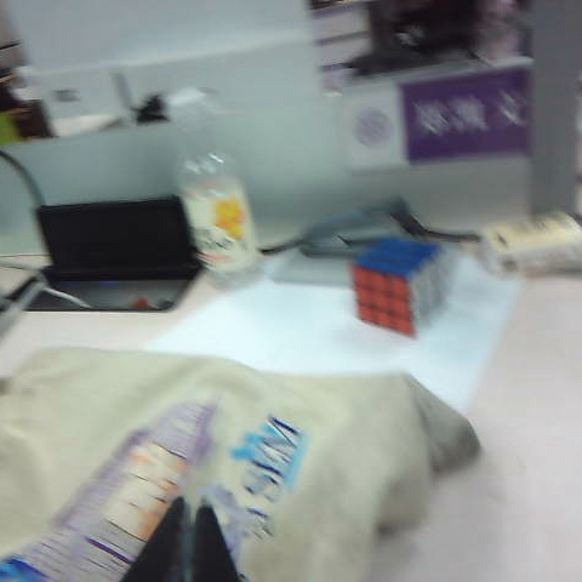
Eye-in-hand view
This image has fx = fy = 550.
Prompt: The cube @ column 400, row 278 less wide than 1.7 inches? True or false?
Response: False

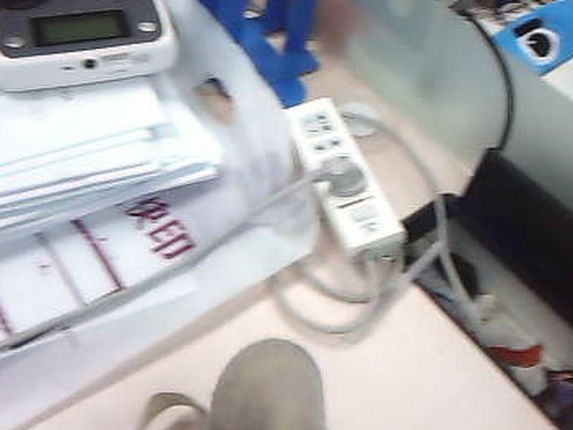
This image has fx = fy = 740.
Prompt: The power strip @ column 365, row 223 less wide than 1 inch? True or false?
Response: False

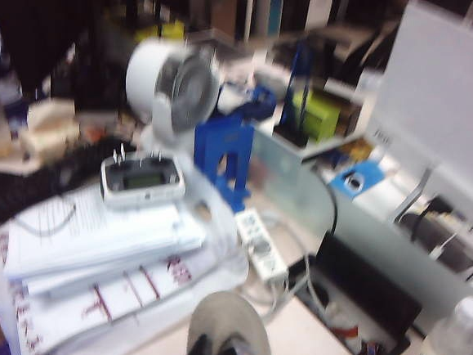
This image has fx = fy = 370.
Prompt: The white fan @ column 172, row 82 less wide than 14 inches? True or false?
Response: True

